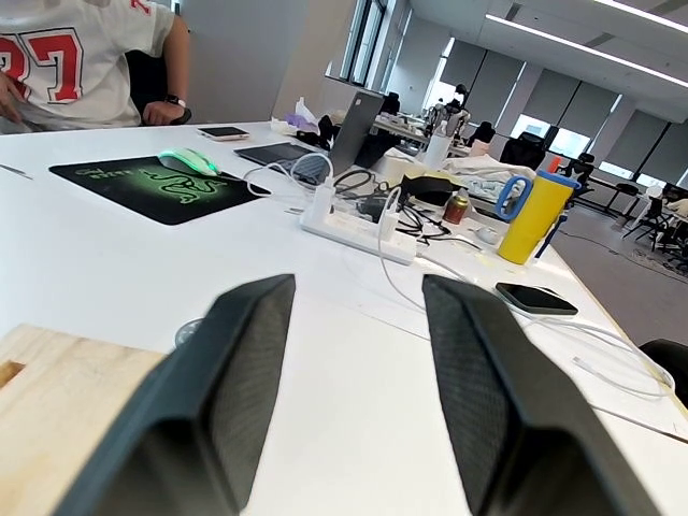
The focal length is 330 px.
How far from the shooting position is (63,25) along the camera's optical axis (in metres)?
0.989

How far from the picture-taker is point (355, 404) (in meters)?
0.291

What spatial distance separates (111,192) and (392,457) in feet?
1.763

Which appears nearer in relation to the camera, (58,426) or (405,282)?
(58,426)

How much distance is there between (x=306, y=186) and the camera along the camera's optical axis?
0.819 m

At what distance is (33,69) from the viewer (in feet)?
3.326

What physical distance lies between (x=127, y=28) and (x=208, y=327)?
1.482m

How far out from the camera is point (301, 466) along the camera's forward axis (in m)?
0.233

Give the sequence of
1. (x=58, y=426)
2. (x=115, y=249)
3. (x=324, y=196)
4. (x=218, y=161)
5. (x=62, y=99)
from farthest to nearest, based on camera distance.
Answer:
(x=62, y=99) → (x=218, y=161) → (x=324, y=196) → (x=115, y=249) → (x=58, y=426)

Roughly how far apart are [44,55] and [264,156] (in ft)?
2.693

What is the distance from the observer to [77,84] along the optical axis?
1.087 m

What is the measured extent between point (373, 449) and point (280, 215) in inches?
18.19

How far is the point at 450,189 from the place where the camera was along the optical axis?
3.453 ft

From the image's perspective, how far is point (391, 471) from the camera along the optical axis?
249mm

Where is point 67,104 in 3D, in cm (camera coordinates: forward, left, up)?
(108.9, 95.5, 56.4)

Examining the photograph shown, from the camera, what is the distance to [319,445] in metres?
0.250

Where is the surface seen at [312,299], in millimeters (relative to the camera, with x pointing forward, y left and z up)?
(413, 49, -34)

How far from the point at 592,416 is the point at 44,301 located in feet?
1.288

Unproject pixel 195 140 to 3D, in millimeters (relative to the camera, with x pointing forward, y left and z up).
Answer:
(871, 415, 352)

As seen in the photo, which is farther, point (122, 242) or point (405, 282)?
point (405, 282)

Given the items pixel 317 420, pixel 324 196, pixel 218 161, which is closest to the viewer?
pixel 317 420

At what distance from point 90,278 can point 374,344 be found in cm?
30.3

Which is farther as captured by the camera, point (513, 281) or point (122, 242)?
point (513, 281)
